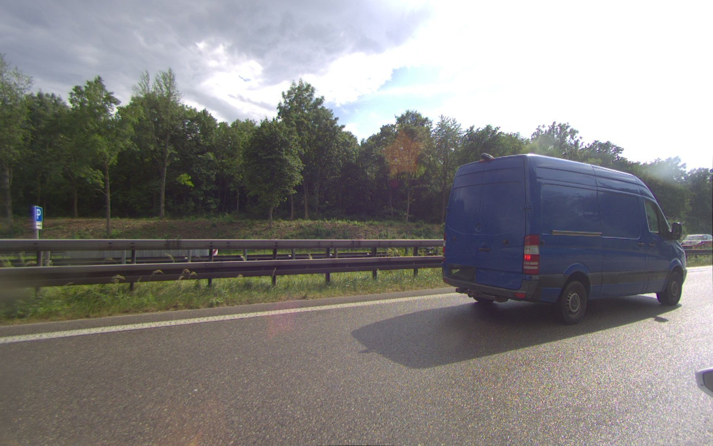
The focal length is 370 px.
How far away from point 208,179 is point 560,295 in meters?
54.0

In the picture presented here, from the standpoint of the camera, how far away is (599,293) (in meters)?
6.36

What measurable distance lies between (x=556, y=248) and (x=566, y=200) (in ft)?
2.57

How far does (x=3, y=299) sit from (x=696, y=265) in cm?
2208

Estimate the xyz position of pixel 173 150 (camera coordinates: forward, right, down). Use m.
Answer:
(50.98, -25.85, -10.06)

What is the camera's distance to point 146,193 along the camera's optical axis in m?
49.7

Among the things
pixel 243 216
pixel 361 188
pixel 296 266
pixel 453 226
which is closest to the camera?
pixel 453 226

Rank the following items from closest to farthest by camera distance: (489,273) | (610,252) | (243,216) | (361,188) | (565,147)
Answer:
(489,273) < (610,252) < (243,216) < (565,147) < (361,188)

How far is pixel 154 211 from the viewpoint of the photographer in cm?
5091

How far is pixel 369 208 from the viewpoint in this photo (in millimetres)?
68266

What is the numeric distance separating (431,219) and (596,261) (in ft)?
9.53

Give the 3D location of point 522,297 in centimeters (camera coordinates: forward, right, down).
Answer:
(533, 238, 101)

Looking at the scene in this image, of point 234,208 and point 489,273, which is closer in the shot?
point 489,273

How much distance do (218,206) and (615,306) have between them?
61.5 metres

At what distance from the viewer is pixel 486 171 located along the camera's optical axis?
5357 mm

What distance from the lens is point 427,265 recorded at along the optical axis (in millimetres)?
6245

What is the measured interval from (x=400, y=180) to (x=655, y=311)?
58144 mm

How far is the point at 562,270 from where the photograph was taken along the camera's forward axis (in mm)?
5758

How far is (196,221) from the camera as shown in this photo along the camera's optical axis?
4036cm

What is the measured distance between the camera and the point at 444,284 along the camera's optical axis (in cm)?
593

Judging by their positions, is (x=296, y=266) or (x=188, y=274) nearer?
(x=188, y=274)

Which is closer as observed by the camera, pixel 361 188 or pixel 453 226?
pixel 453 226

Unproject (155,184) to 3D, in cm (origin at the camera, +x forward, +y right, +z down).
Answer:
(4769, -2665, -514)
